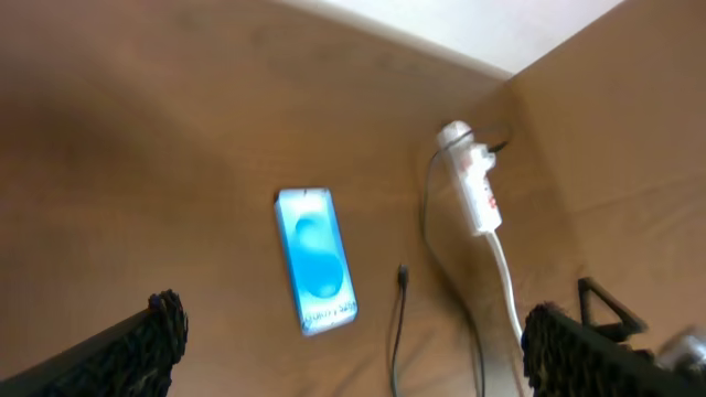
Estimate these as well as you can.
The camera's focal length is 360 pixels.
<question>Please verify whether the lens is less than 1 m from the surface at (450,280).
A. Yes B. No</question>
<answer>A.</answer>
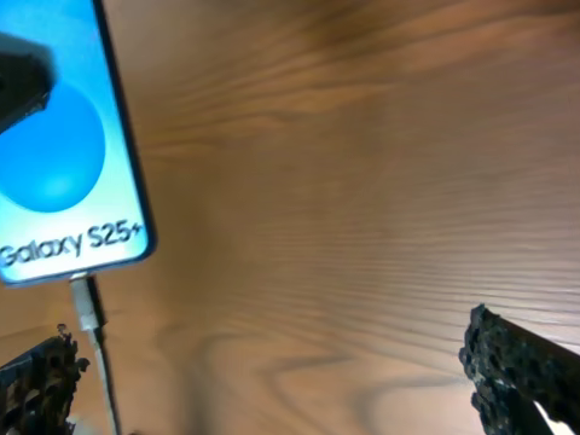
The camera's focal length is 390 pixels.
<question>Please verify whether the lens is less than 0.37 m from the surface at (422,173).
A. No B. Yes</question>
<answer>B.</answer>
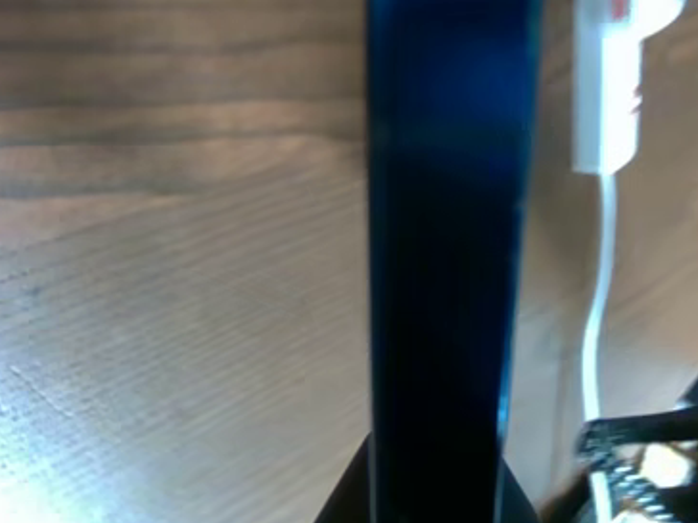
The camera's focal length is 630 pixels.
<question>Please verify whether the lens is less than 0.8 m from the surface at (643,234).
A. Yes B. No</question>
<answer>A.</answer>
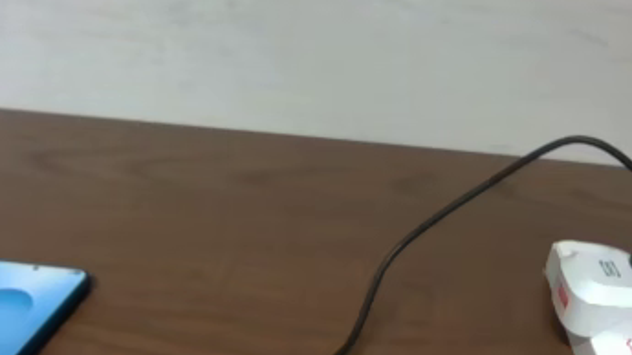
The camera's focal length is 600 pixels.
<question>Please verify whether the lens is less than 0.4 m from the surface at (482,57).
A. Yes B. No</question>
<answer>B.</answer>
